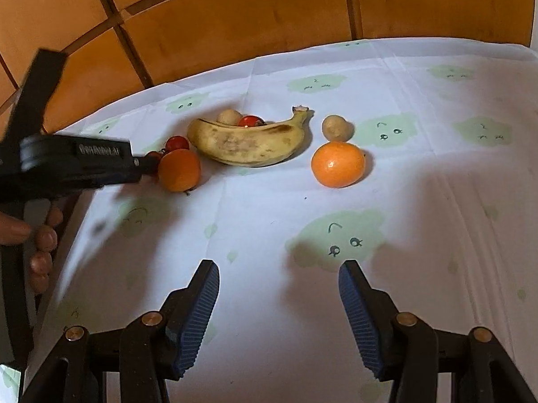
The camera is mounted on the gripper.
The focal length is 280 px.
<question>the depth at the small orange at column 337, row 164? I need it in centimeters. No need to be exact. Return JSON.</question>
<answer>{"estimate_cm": 19}</answer>
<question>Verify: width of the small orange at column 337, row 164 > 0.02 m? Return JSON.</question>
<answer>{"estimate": true}</answer>
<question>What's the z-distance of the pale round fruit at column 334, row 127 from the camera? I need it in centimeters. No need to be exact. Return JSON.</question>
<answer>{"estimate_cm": 23}</answer>
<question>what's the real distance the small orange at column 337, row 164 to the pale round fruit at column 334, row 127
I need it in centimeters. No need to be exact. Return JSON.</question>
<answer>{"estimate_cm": 5}</answer>
